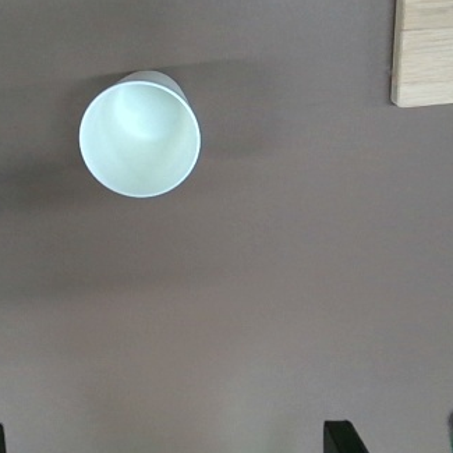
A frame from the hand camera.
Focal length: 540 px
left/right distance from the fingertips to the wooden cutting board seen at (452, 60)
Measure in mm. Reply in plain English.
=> The TCP must translate sideways to align with the wooden cutting board seen at (452, 60), by 192 millimeters to the right.
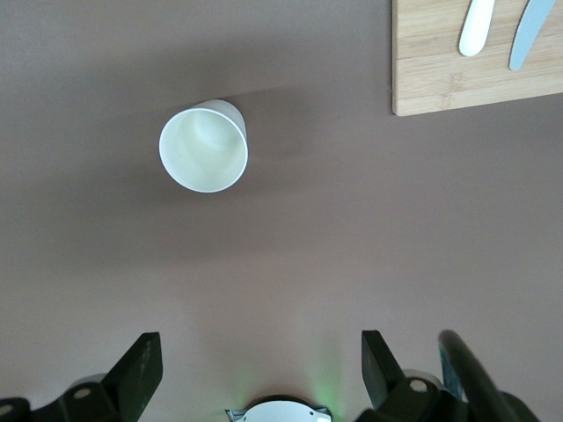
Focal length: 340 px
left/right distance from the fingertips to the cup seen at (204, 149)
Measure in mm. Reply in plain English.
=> The TCP must translate sideways to align with the cup seen at (204, 149), by 71 millimeters to the left.
